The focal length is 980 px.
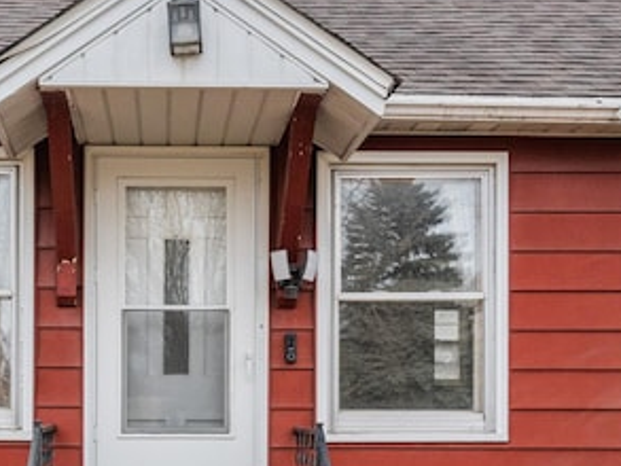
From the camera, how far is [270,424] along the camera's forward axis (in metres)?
4.91

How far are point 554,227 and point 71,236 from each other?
244 cm

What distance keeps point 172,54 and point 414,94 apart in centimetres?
139

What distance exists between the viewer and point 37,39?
3836 mm

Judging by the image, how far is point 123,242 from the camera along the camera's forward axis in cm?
492

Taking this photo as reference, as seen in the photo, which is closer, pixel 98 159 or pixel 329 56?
pixel 329 56

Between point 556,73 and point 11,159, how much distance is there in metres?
2.82

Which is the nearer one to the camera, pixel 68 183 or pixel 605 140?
pixel 68 183

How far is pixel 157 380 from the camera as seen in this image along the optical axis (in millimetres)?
4920

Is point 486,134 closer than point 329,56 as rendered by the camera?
No

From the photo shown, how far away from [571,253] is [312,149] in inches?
56.6

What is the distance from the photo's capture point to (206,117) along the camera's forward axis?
14.7 ft

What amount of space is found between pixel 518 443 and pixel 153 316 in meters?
1.95

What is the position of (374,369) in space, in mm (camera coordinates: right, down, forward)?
(320, 704, 5098)

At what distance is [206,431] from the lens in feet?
16.1

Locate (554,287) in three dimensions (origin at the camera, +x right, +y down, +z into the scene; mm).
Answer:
(1220, 276, 5158)

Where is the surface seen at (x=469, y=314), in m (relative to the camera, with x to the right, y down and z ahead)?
(0.81, 0.42, 5.18)

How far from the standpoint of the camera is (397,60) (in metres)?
5.28

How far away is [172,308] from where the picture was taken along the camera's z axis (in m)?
4.93

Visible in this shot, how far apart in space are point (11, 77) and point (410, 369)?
2518 mm

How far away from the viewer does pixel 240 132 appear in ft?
15.5
